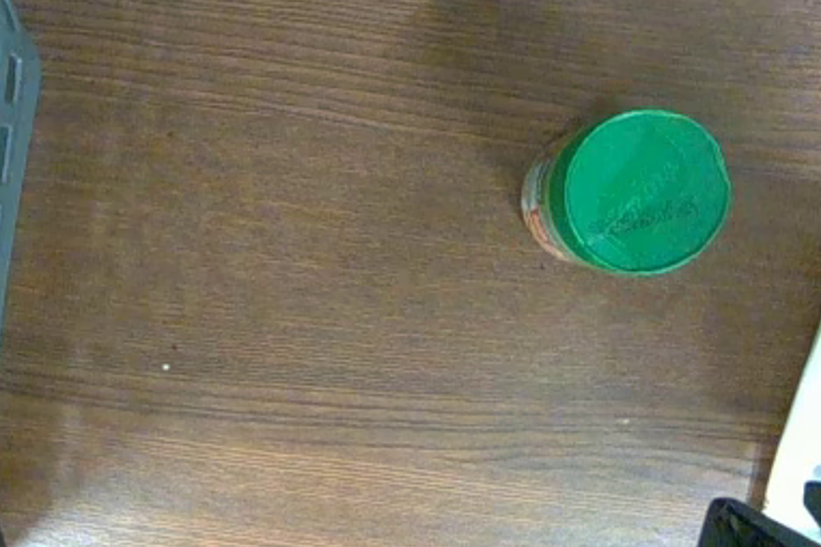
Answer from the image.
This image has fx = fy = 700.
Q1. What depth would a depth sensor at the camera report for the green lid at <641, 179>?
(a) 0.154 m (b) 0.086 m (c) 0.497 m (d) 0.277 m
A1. d

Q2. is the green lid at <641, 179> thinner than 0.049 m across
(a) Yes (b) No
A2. b

